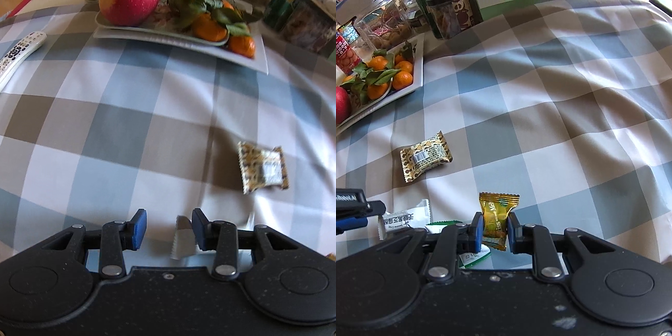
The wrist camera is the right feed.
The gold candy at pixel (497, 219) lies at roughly 13.9 centimetres from the camera.
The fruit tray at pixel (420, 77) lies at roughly 29.3 centimetres from the camera.
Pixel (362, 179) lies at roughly 26.5 centimetres from the camera.
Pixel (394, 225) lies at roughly 20.3 centimetres from the camera.
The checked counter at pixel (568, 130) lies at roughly 23.5 centimetres from the camera.
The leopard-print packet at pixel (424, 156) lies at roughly 23.3 centimetres from the camera.
